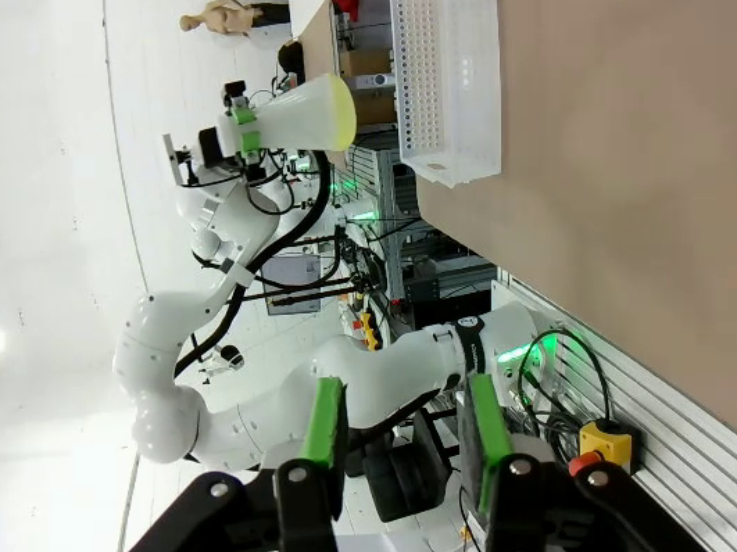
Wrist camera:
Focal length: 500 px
Identify the one closer to the camera: the spot at x=7, y=192 or the spot at x=554, y=411. the spot at x=554, y=411
Give me the range from the camera to the spot at x=596, y=364. around 28.0 in
How far is the spot at x=436, y=0 from me, looking through this camera? around 27.0 in
Next, the distance between the spot at x=7, y=192 and the spot at x=679, y=348. around 180.0 in
Let me know whether the spot at x=679, y=348 is farther from the camera than 8 in. yes
Depth estimate for the spot at x=537, y=412, please. around 32.7 in
